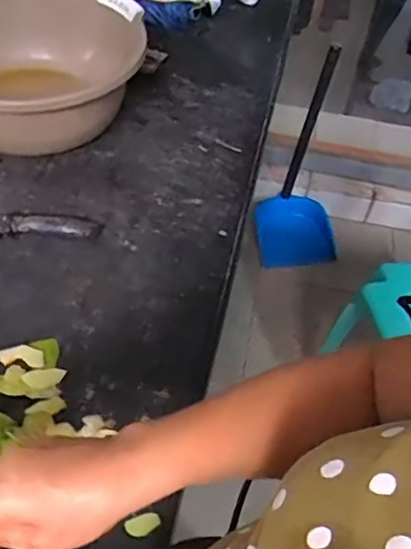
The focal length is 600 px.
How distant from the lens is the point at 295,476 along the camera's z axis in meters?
0.28

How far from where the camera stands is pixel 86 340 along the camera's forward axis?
2.277 feet

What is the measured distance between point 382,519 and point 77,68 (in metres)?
0.94

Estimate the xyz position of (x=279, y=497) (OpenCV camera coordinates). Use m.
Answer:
(0.034, 0.103, 0.271)

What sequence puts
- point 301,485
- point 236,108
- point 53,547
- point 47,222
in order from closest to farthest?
1. point 301,485
2. point 53,547
3. point 47,222
4. point 236,108

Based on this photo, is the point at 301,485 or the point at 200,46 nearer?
the point at 301,485

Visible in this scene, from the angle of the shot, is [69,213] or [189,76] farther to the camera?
[189,76]

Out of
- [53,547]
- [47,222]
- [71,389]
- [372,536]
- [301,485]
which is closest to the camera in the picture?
[372,536]

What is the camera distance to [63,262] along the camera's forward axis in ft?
2.52

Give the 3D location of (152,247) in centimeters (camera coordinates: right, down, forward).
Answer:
(-7.1, -3.5, 80.0)

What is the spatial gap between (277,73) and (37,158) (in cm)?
46.4

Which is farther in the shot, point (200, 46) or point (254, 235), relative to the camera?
point (254, 235)

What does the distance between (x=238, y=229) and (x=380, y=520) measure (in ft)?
2.08

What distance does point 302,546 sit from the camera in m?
0.24

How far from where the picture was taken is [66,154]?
2.874ft

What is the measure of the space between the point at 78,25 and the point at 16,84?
144mm

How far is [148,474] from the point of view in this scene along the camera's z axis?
35.2 centimetres

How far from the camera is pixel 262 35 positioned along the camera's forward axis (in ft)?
4.00

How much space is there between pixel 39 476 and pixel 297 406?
16.7 centimetres

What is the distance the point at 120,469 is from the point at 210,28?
0.99 meters

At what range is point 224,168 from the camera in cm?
91.1

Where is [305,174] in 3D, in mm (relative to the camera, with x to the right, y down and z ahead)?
(322, -322, 1948)

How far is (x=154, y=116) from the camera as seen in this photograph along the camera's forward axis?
0.99m
